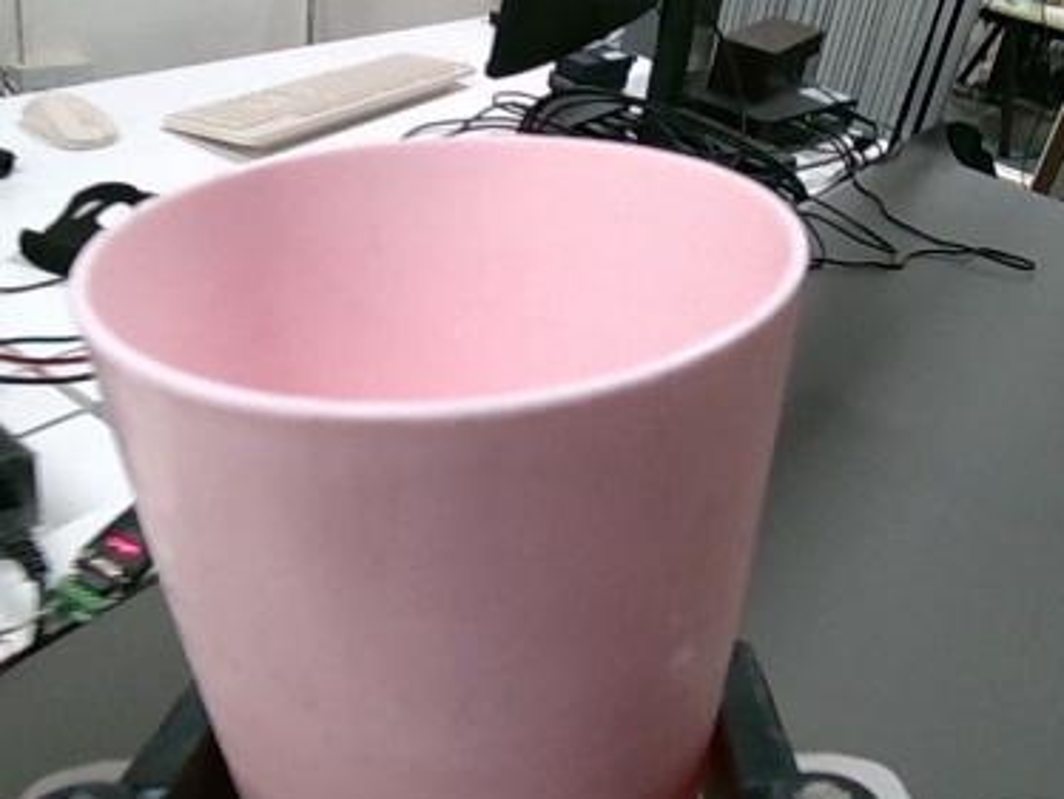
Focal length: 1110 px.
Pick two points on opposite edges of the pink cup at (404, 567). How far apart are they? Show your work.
True size ≈ 5.8 cm
Opposite edges: (183, 638), (769, 451)
Size in the image = √((769 − 183)² + (638 − 451)²) = 615 px
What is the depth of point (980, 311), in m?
1.089
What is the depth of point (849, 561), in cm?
70.9
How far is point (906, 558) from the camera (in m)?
0.719
